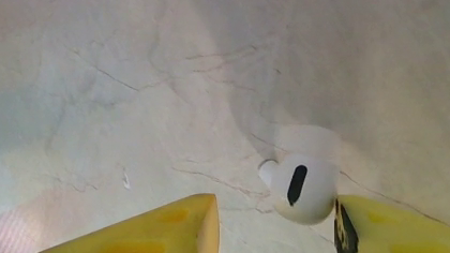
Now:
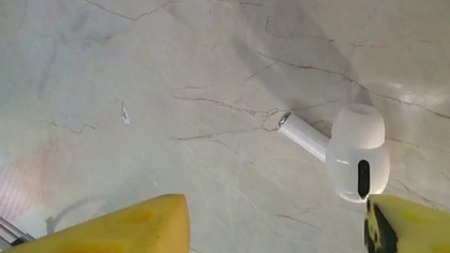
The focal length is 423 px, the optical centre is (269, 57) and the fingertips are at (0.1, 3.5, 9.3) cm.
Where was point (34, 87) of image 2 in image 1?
[43, 142]
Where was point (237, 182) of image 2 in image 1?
out of view
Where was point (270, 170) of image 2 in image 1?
[263, 252]
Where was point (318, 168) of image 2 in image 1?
out of view
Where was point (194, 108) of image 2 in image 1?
[191, 182]
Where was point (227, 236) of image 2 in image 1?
out of view
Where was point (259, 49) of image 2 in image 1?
[254, 132]
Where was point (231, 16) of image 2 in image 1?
[228, 98]
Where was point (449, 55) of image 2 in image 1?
[435, 159]
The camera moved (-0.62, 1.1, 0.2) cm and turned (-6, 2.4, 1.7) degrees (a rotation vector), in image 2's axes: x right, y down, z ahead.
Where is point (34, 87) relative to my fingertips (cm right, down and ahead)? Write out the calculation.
In image 1: (43, 142)
Lens distortion: small
Corrected for the turn = (43, 142) rotated by (6, -2.4, -1.7) degrees = (26, 105)
Parallax in y = 105 - 87 = 18 px
Pixels from centre = 105 - 57 = 48 px
Depth = (focal length * move down - pixels from centre * move ahead) / parallax = (423 * 1.1 - 48 * 0.2) / 18 = (465.3 - 9.6) / 18 = 455.7 / 18 = 25.3 cm
Right of the camera = (x - centre x) * depth / focal length = (34 - 269) * 25.3 / 423 = -14.1 cm
Down from the camera = (y - centre y) * depth / focal length = (87 - 57) * 25.3 / 423 = 1.8 cm
From the fingertips = (right, down, depth) - fingertips = (-14.1, 1.8, 25.3) - (0.1, 3.5, 9.3) = (-14.2, -1.7, 16.0) cm
Between the fingers? no
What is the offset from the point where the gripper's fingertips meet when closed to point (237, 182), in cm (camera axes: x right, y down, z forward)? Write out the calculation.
In image 1: out of view, so can't triangulate
Depth by eye ≈ 15.3 cm
Right of the camera = (x - centre x) * depth / focal length = (237 - 269) * 15.3 / 423 = -1.2 cm
Down from the camera = (y - centre y) * depth / focal length = (182 - 57) * 15.3 / 423 = 4.5 cm
From the fingertips = (right, down, depth) - fingertips = (-1.2, 4.5, 15.3) - (0.1, 3.5, 9.3) = (-1.3, 1.0, 6.0) cm
Between the fingers? no
